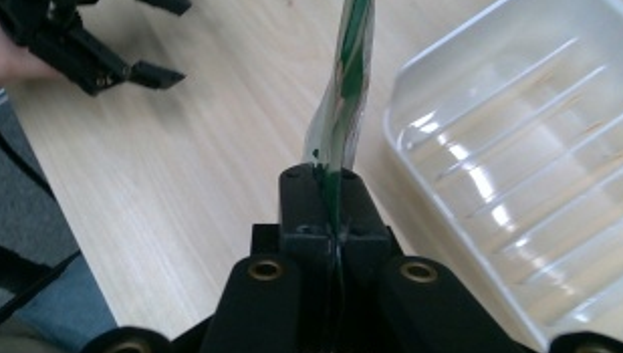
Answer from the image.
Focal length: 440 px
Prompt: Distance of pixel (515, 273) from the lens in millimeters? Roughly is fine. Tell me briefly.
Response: Around 323 mm.

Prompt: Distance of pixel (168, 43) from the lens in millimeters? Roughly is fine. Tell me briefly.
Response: Around 381 mm.

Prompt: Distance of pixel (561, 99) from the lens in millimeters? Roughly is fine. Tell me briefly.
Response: Around 340 mm.

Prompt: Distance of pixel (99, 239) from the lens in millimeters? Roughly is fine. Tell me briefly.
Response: Around 346 mm.

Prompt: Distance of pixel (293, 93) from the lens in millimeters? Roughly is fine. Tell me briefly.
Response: Around 363 mm.

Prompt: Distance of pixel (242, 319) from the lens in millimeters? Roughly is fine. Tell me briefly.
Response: Around 61 mm.

